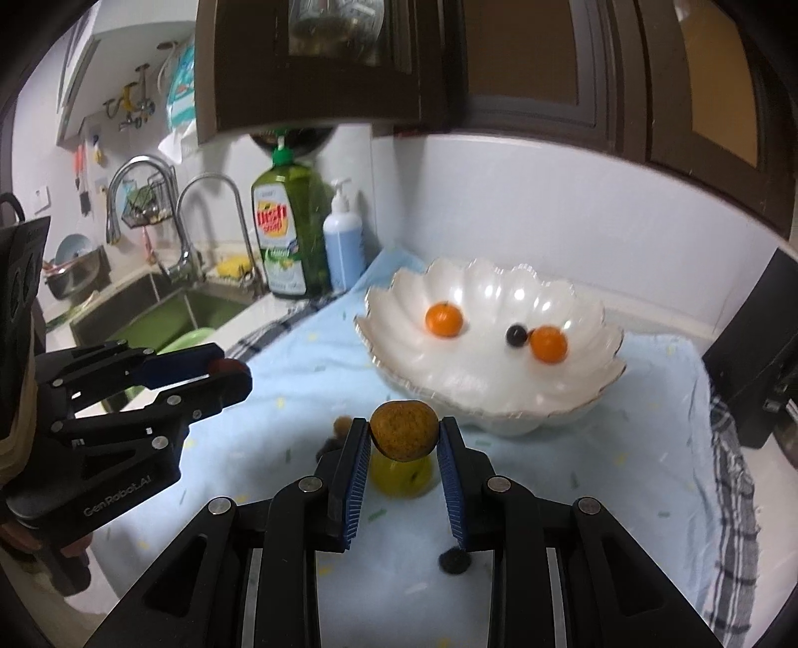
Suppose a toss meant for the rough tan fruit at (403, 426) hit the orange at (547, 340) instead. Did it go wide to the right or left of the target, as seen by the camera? Right
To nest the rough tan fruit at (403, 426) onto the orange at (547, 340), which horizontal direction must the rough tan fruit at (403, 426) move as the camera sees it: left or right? Right
